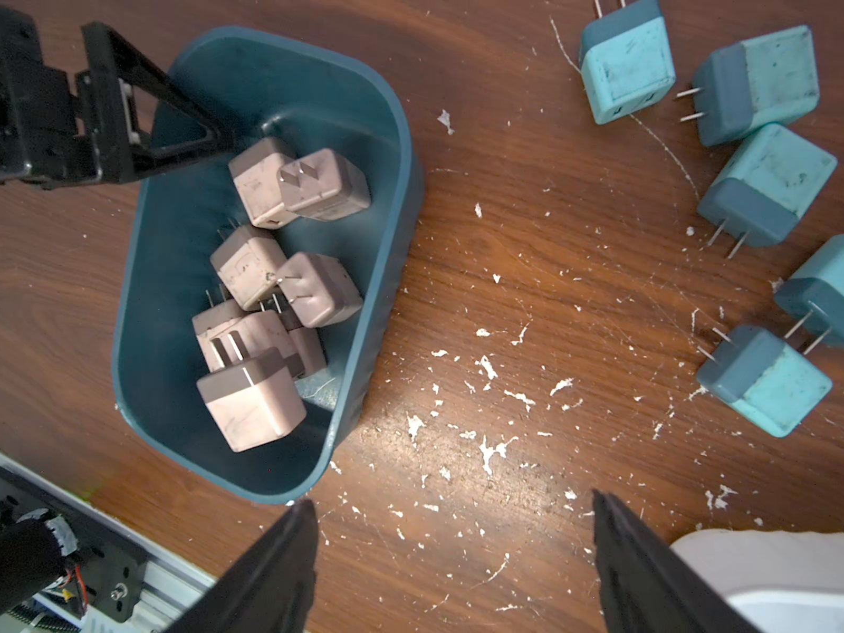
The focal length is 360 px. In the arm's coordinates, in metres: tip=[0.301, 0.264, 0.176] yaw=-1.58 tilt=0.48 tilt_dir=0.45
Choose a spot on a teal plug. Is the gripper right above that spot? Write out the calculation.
Teal plug: pixel (626, 62)
Going straight down, the gripper lands at: (495, 387)
Offset right in the image ≈ 0.071 m
Offset up in the image ≈ 0.178 m
Image right, in the arm's axes = (cos(yaw), sin(yaw)) = (cos(-1.58), sin(-1.58)) = (-0.009, -1.000)
Image up, in the arm's axes = (-sin(yaw), cos(yaw)) = (1.000, -0.009)
Move = offset right × image right + offset up × image up = 0.071 × (-0.009, -1.000) + 0.178 × (1.000, -0.009) = (0.177, -0.073) m
Target = tip + move = (0.301, 0.264) + (0.177, -0.073) = (0.478, 0.191) m
Length of the move = √(0.177² + (-0.073)²) = 0.191 m
Lined up (within 0.02 m)? 0.191 ≥ 0.02, so no
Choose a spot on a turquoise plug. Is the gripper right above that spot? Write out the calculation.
Turquoise plug: pixel (756, 372)
Going straight down, the gripper lands at: (495, 387)
Offset right in the image ≈ 0.142 m
Offset up in the image ≈ 0.020 m
Image right, in the arm's axes = (cos(yaw), sin(yaw)) = (cos(-1.58), sin(-1.58)) = (-0.009, -1.000)
Image up, in the arm's axes = (-sin(yaw), cos(yaw)) = (1.000, -0.009)
Move = offset right × image right + offset up × image up = 0.142 × (-0.009, -1.000) + 0.020 × (1.000, -0.009) = (0.019, -0.142) m
Target = tip + move = (0.301, 0.264) + (0.019, -0.142) = (0.320, 0.122) m
Length of the move = √(0.019² + (-0.142)²) = 0.143 m
Lined up (within 0.02 m)? 0.143 ≥ 0.02, so no
